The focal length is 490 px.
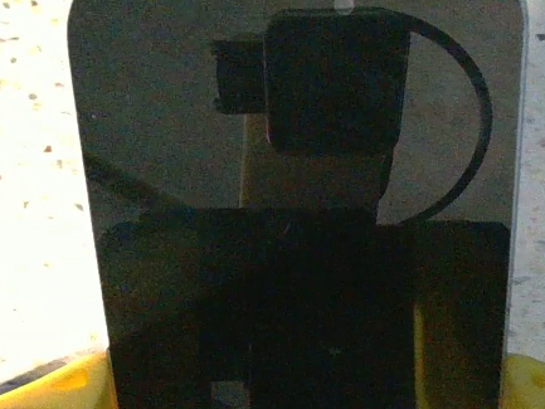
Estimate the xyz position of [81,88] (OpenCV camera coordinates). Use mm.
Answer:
(-30, -18, 79)

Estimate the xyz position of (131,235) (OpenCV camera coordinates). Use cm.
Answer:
(-2.3, 0.5, 8.3)

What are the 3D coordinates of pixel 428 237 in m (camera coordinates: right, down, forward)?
(0.026, 0.005, 0.079)

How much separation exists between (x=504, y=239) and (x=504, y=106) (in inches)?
0.86

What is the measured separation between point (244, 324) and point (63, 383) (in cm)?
3.2

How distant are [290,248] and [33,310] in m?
0.076

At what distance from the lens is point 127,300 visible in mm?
86

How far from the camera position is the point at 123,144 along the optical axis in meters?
0.080

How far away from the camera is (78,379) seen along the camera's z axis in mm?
85

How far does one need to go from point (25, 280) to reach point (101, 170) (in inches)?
2.24

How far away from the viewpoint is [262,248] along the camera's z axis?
0.082 metres

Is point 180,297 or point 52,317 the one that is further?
point 52,317

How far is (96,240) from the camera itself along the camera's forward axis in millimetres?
84

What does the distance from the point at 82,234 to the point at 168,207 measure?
48 mm

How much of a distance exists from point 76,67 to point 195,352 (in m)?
0.051

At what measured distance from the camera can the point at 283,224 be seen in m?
0.081

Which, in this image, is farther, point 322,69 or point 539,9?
point 539,9

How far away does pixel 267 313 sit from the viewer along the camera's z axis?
84 millimetres

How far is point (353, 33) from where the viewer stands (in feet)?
0.241

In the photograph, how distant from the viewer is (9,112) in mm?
118

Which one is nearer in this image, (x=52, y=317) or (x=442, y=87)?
(x=442, y=87)
